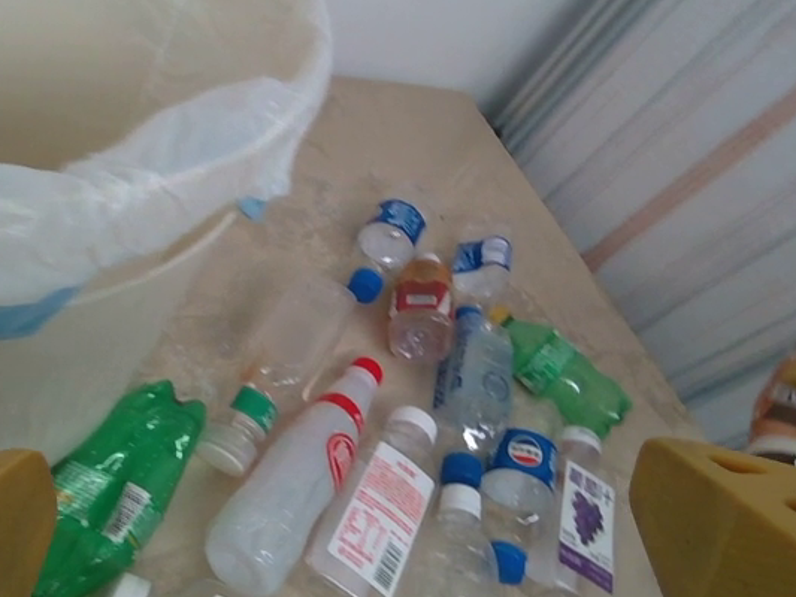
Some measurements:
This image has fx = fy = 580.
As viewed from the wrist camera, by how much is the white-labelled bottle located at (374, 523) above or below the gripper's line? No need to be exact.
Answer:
down by 26 cm
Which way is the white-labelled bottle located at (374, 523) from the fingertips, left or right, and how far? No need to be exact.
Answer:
right by 3 cm
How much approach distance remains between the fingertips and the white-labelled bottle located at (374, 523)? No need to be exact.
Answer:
20 cm
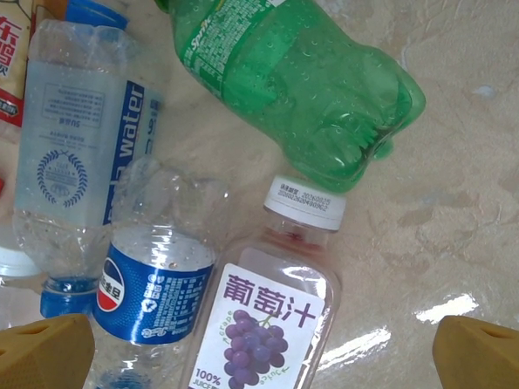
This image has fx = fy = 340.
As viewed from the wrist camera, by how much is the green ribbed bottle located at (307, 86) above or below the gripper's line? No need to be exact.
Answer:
up by 5 cm
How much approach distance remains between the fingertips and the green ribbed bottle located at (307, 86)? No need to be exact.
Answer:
7 cm
